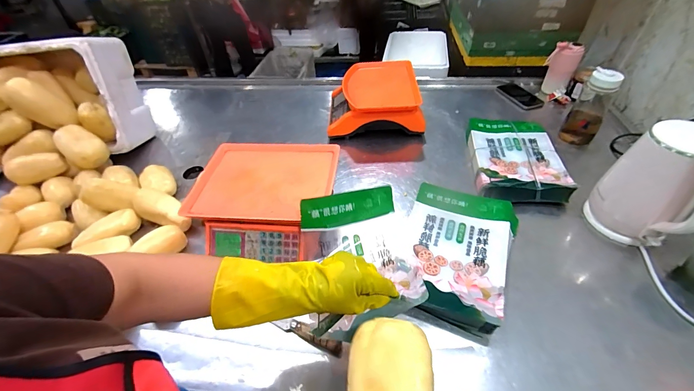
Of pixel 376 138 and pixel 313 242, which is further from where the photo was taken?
pixel 376 138

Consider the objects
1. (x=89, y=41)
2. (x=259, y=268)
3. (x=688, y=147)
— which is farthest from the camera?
(x=89, y=41)

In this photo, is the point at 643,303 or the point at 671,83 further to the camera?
the point at 671,83

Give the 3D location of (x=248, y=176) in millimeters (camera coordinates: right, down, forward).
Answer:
(-218, -43, 685)

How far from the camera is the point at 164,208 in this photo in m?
0.722

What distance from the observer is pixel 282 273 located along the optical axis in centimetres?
39.9

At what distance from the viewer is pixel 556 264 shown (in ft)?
2.106

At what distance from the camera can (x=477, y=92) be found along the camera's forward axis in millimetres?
1162

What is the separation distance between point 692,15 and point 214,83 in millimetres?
1501

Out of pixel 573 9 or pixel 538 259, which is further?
pixel 573 9

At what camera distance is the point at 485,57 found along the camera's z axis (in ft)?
4.274

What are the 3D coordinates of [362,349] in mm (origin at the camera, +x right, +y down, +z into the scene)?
(18, 178, 357)

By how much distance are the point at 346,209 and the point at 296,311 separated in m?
0.246

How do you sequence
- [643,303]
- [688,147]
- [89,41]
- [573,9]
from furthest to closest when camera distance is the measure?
[573,9] → [89,41] → [643,303] → [688,147]

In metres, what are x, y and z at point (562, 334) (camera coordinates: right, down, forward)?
(0.378, 0.243, 0.543)

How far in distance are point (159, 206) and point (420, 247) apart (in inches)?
23.68

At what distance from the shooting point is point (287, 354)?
594 mm

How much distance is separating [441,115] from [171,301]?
3.071 feet

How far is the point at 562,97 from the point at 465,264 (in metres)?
0.809

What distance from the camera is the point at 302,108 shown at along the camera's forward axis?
1.095 metres

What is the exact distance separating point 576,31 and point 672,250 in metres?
0.942

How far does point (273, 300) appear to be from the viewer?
15.13 inches

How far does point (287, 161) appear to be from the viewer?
2.349ft
